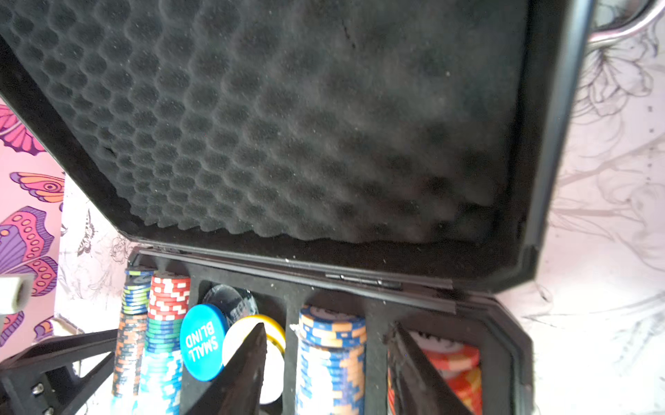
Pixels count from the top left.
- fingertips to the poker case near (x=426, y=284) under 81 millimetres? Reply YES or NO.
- YES.
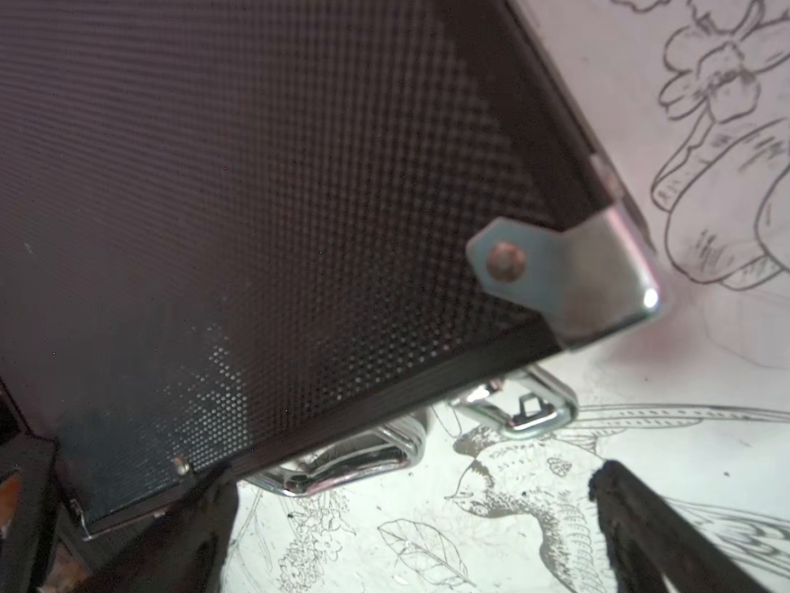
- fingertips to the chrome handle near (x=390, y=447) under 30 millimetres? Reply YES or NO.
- NO.
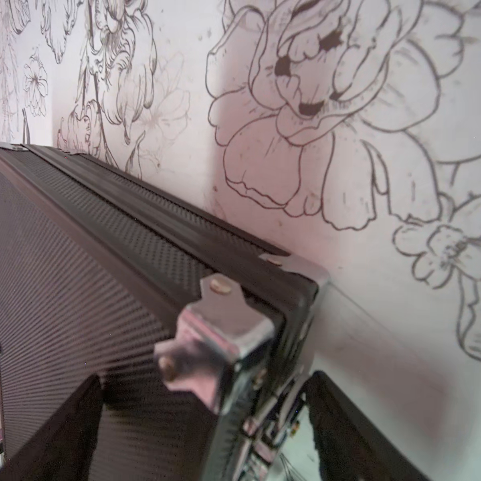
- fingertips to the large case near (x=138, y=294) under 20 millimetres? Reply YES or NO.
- NO.
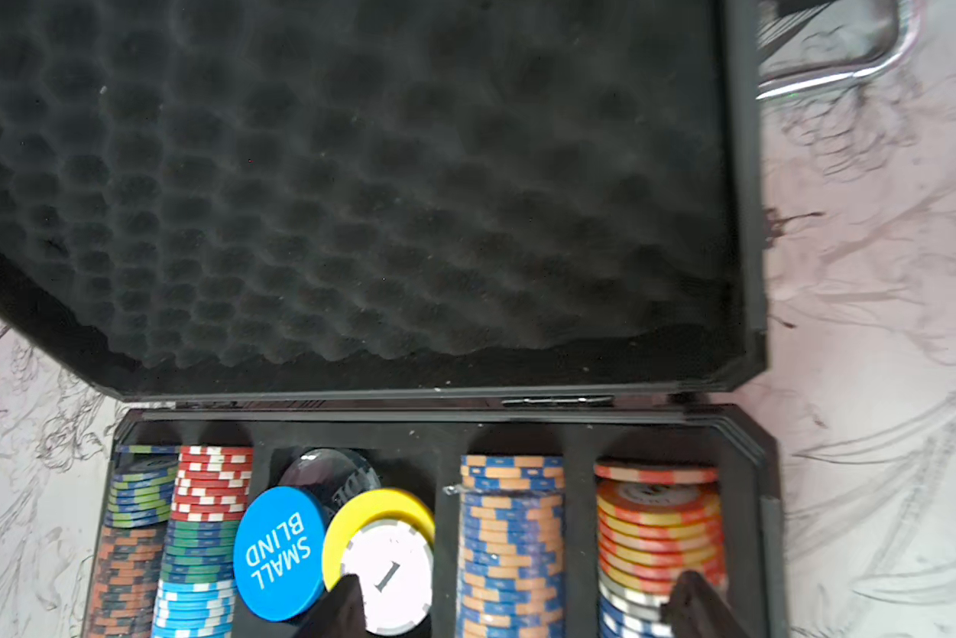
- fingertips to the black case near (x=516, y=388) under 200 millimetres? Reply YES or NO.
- YES.
